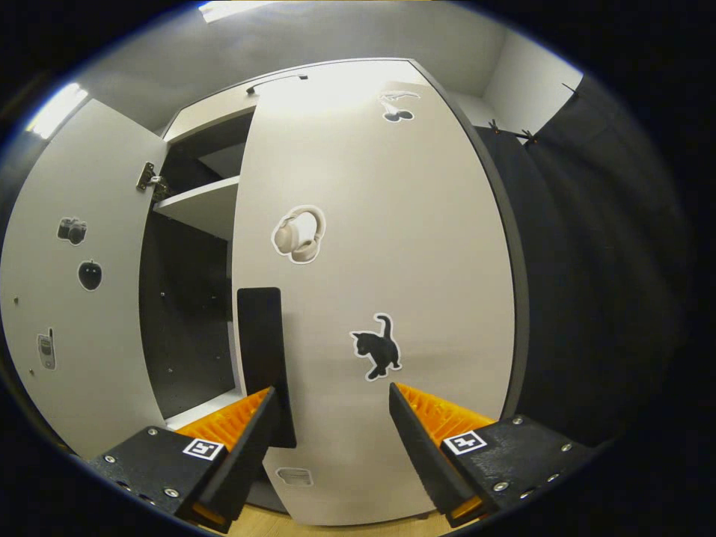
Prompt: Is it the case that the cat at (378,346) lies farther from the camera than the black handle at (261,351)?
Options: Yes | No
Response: Yes

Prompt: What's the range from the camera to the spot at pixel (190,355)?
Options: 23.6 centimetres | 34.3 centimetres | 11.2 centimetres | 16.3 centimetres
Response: 34.3 centimetres

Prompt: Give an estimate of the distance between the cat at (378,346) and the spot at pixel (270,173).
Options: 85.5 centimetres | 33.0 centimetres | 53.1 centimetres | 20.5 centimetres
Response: 20.5 centimetres

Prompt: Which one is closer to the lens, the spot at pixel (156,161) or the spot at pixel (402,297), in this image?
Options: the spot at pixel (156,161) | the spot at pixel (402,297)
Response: the spot at pixel (402,297)

